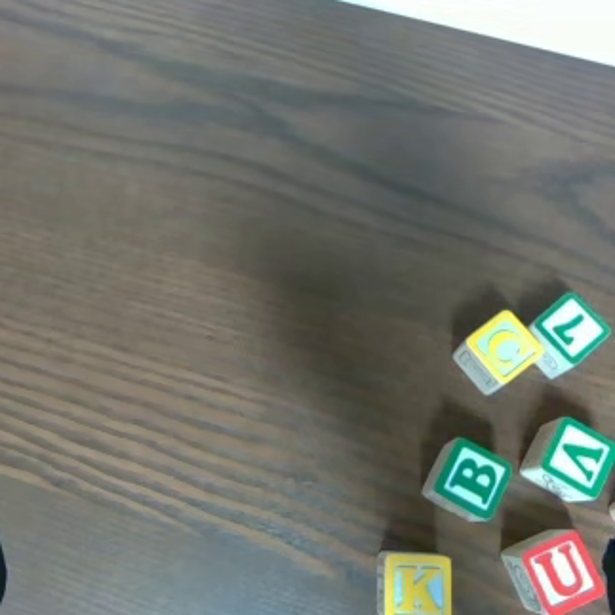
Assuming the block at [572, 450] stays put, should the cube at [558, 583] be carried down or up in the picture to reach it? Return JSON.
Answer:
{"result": "up"}
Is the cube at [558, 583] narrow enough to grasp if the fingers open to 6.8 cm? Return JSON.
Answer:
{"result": true}
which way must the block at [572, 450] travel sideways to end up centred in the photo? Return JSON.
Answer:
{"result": "left"}
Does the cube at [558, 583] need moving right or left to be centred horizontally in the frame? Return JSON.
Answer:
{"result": "left"}
